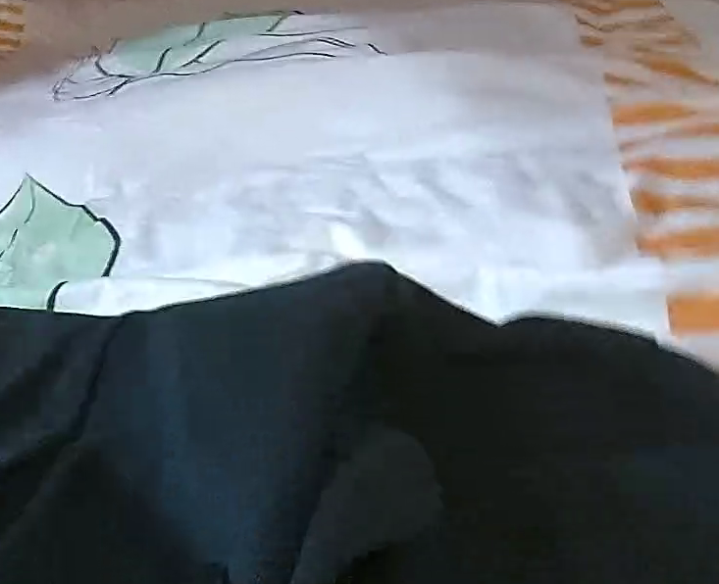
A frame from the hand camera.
[request] Say the depth of the sheet located at x=356, y=163.
[reply] 0.432 m.
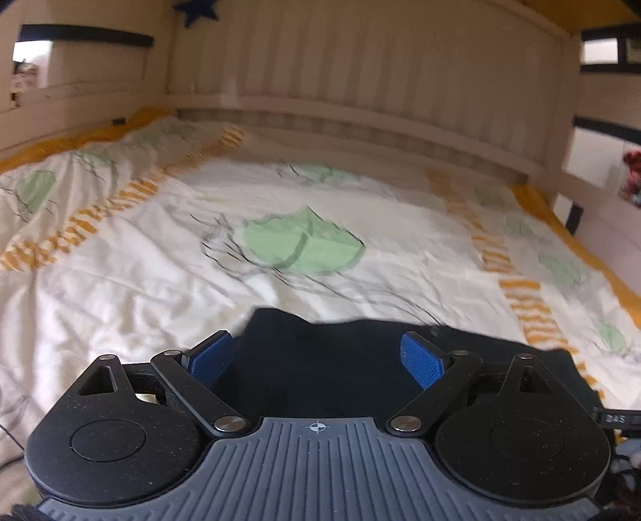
[request] Say the depth of the bed cover located at x=160, y=261.
[reply] 0.385 m.
